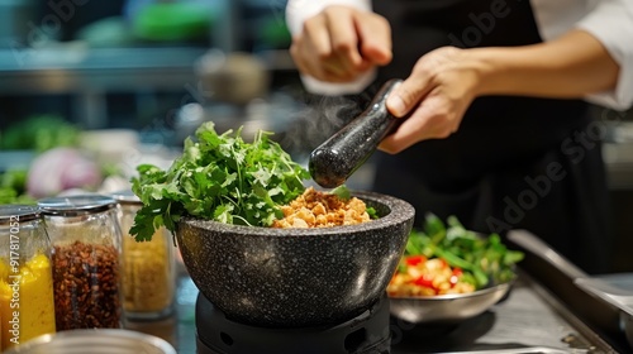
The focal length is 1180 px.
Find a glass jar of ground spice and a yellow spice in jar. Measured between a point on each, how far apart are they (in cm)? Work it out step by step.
Glass jar of ground spice: pixel (85, 261), depth ≈ 101.9 cm
Yellow spice in jar: pixel (147, 274), depth ≈ 110.8 cm
Gap across the image ≈ 4.5 cm
Depth gap = 110.8 − 101.9 = 8.9 cm
Distance = √(gap across the image² + depth gap²) = √(4.5² + 8.9²) = 10.0 cm
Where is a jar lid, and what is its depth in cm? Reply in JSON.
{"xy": [76, 205], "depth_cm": 102.5}
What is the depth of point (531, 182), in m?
1.50
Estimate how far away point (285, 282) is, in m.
0.91
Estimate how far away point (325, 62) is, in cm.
128.9
